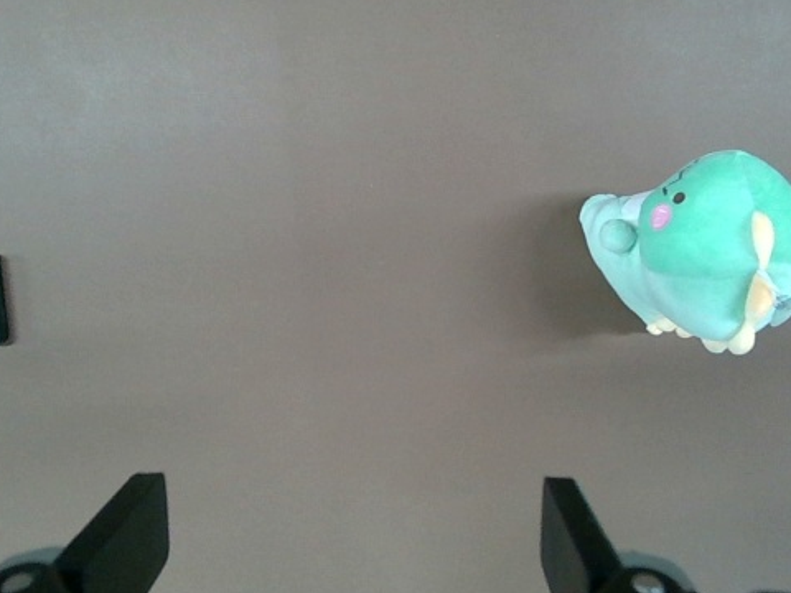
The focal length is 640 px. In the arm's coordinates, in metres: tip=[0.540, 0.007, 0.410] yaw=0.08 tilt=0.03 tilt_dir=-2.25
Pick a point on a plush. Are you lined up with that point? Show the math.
Plush: at (704, 254)
Spot straight below the gripper: (396, 263)
Offset right in the picture: about 0.197 m
Offset up in the picture: about 0.028 m
Picture right, in the arm's axes = (cos(yaw), sin(yaw)) = (cos(0.08), sin(0.08)) = (0.997, 0.080)
Picture up, in the arm's axes = (-sin(yaw), cos(yaw)) = (-0.080, 0.997)
Move = offset right * picture right + offset up * picture up = 0.197 * (0.997, 0.080) + 0.028 * (-0.080, 0.997) = (0.194, 0.044) m
Target = tip + move = (0.540, 0.007) + (0.194, 0.044) = (0.734, 0.051) m
Distance to move = sqrt(0.194^2 + 0.044^2) = 0.199 m
Lined up (within 0.02 m)? 0.199 >= 0.02, so no
